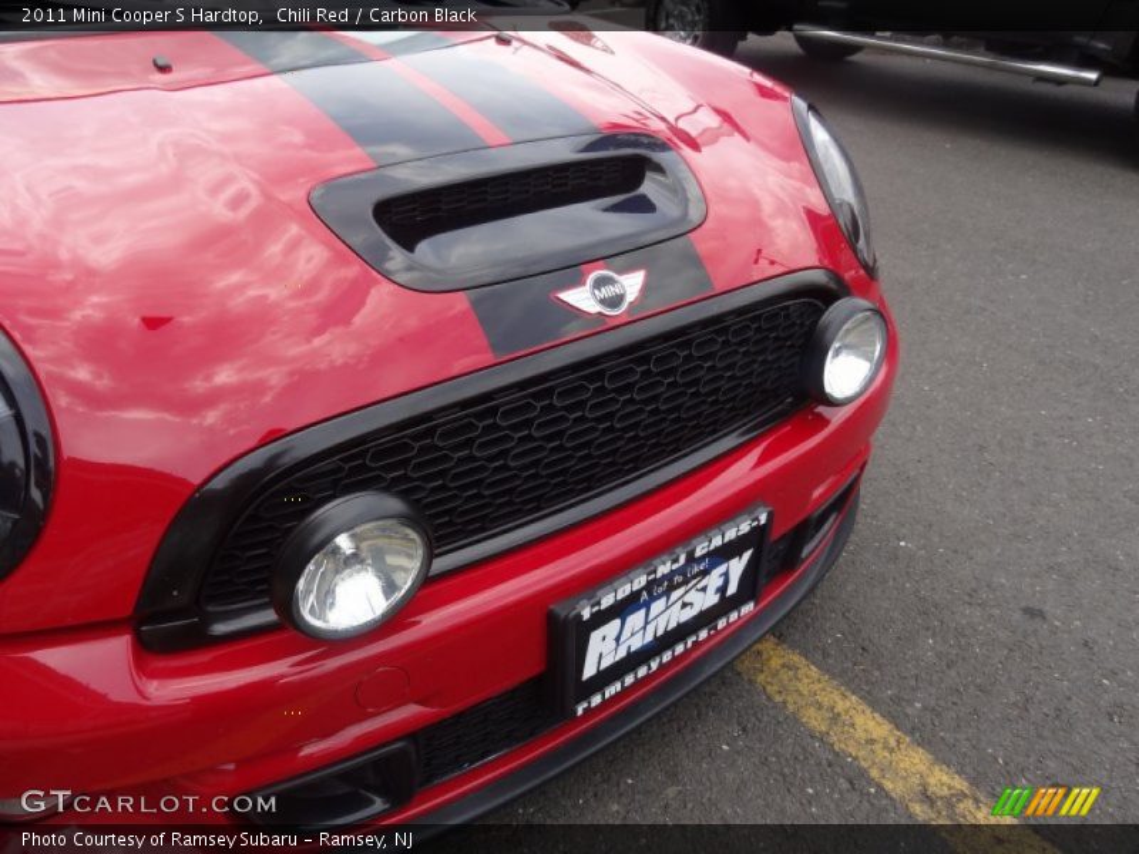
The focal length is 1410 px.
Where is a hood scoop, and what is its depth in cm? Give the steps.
Location: (513, 208)
Endpoints: (331, 228), (698, 188)
Span in pixels = sqrt((698 - 331)**2 + (228 - 188)**2) = 369 px
True span ~ 40.2 cm
Distance = focal length * true span / span in pixels = 1410 * 40.2 / 369 = 153.6 cm
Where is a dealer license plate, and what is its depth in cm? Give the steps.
Location: (652, 614)
Endpoints: (553, 685), (766, 528)
Span in pixels = sqrt((766 - 553)**2 + (685 - 528)**2) = 265 px
True span ~ 29.5 cm
Distance = focal length * true span / span in pixels = 1410 * 29.5 / 265 = 157.0 cm
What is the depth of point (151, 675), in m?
1.292
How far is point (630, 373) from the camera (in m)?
1.526
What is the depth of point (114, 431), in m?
1.278
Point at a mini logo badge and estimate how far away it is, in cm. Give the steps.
Location: (605, 292)
Endpoints: (561, 301), (644, 285)
Span in pixels = sqrt((644 - 561)**2 + (301 - 285)**2) = 85 px
True span ~ 8.9 cm
Distance = focal length * true span / span in pixels = 1410 * 8.9 / 85 = 147.6 cm
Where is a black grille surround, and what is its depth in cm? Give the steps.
Location: (497, 447)
Endpoints: (144, 589), (839, 293)
Span in pixels = sqrt((839 - 144)**2 + (589 - 293)**2) = 755 px
True span ~ 78.2 cm
Distance = focal length * true span / span in pixels = 1410 * 78.2 / 755 = 146.0 cm
